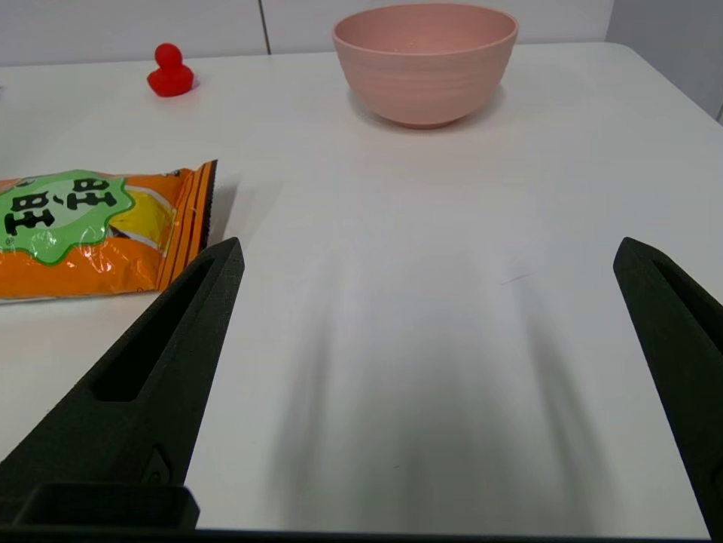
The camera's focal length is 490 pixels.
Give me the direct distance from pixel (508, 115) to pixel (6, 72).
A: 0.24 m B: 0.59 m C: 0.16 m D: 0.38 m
B

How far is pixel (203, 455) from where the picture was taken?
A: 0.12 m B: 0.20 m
B

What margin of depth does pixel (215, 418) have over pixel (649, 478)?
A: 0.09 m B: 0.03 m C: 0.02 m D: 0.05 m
B

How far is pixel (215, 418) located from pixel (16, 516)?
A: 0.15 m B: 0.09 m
A

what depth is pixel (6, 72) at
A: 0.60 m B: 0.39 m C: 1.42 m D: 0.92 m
A

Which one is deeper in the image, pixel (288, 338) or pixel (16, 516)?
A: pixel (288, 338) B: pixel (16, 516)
A

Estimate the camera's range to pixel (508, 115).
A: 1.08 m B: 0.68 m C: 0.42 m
C

